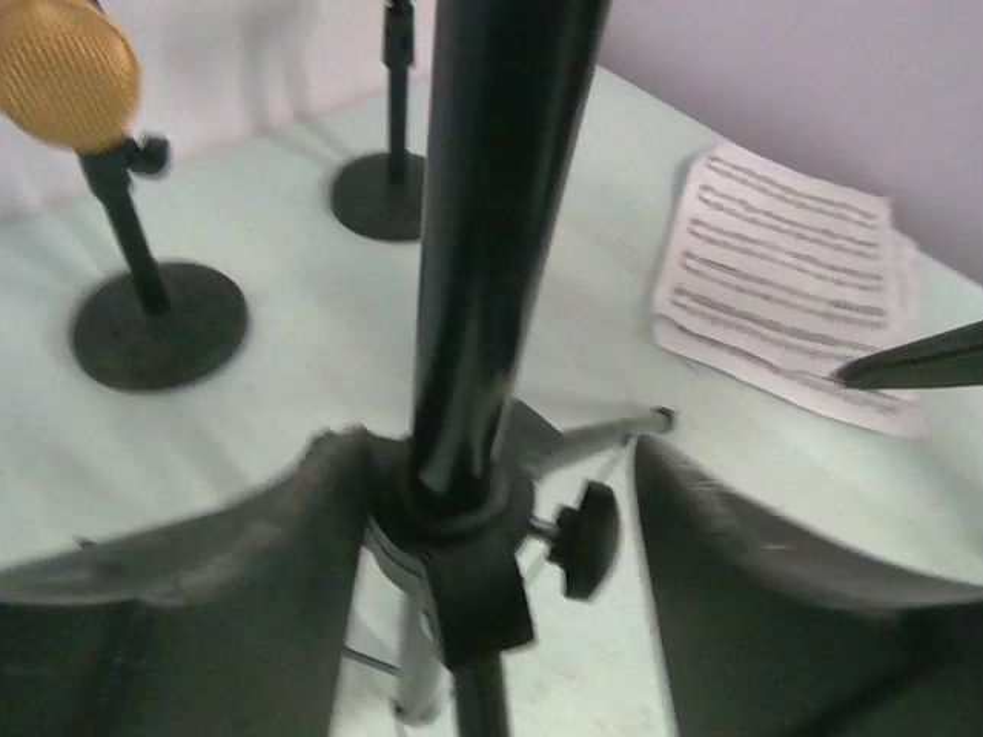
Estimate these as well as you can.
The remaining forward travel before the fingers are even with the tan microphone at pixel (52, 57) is 12.7 cm.
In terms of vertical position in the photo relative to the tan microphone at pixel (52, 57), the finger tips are further down.
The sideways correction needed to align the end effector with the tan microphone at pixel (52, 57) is 14.1 cm to the left.
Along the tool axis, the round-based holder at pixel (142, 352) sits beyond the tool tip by 19.6 cm.
